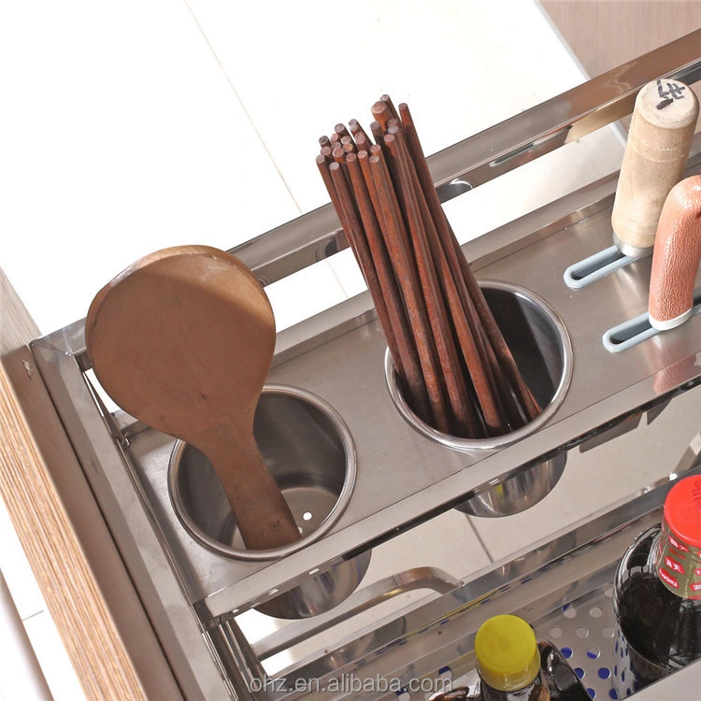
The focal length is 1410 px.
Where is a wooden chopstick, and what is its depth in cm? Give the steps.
Position in the image: (421, 279)
Endpoints: (350, 120), (488, 434)
Size in pixels = √((488 - 350)² + (434 - 120)²) = 343 px
Actual size ≈ 18.5 cm
Depth = focal length · actual size / size in pixels = 1410 · 18.5 / 343 = 76.0 cm
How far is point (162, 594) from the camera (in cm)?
73.5
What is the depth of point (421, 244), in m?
0.734
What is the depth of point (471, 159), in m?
0.834
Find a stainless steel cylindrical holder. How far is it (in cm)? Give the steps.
Position in the image: (540, 378)
Endpoints: (493, 514), (529, 292)
Size in pixels = √((529 - 493)² + (514 - 292)²) = 225 px
Actual size ≈ 13.6 cm
Depth = focal length · actual size / size in pixels = 1410 · 13.6 / 225 = 85.2 cm
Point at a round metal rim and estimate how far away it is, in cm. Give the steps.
Position in the image: (513, 434)
Endpoints: (420, 432), (567, 336)
Size in pixels = √((567 - 420)² + (432 - 336)²) = 176 px
Actual size ≈ 10.2 cm
Depth = focal length · actual size / size in pixels = 1410 · 10.2 / 176 = 81.7 cm
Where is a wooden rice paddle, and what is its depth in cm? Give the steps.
Position in the image: (194, 369)
Endpoints: (147, 257), (276, 546)
Size in pixels = √((276 - 147)² + (546 - 257)²) = 316 px
Actual size ≈ 16.3 cm
Depth = focal length · actual size / size in pixels = 1410 · 16.3 / 316 = 72.7 cm
